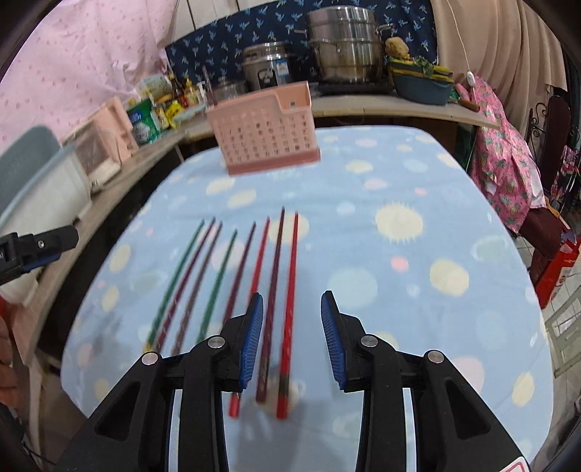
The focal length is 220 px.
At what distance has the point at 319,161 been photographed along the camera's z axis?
39.6 cm

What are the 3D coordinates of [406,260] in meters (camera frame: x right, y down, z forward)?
(0.121, 0.017, 0.217)

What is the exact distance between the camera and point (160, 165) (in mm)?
610

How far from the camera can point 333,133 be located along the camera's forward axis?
494 mm

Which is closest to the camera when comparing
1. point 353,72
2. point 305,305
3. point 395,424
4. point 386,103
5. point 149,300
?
point 395,424

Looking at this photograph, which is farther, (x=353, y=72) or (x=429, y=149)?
(x=353, y=72)

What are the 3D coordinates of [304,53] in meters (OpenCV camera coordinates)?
(0.063, -0.967, 0.836)

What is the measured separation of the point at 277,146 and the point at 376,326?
1.095 feet

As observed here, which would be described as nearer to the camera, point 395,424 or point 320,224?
point 395,424

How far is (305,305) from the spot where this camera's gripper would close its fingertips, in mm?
84

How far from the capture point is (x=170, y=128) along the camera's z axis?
34.81 inches

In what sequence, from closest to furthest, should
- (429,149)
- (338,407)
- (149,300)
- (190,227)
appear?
(338,407), (149,300), (190,227), (429,149)

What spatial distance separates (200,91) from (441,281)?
1271 millimetres

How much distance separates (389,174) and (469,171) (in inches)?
25.65

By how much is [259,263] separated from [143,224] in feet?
0.981

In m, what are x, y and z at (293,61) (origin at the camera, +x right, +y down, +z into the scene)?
(0.008, -0.763, 0.715)

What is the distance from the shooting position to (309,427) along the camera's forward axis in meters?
0.131

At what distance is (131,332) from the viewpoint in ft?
0.715

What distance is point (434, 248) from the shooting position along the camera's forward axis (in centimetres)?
21.7

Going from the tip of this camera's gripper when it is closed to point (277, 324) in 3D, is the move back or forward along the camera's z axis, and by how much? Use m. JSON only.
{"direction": "forward", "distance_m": 0.072}

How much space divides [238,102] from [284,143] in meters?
0.114

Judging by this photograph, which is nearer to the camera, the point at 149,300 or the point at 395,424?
the point at 395,424

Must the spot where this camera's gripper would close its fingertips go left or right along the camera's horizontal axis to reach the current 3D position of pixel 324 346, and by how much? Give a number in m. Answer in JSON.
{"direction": "right", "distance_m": 0.027}

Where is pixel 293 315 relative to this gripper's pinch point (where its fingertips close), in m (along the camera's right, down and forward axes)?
(0.000, 0.031, 0.075)

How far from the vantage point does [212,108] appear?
1.086 ft

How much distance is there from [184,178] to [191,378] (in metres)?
0.522

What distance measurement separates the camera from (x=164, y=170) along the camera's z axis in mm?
637
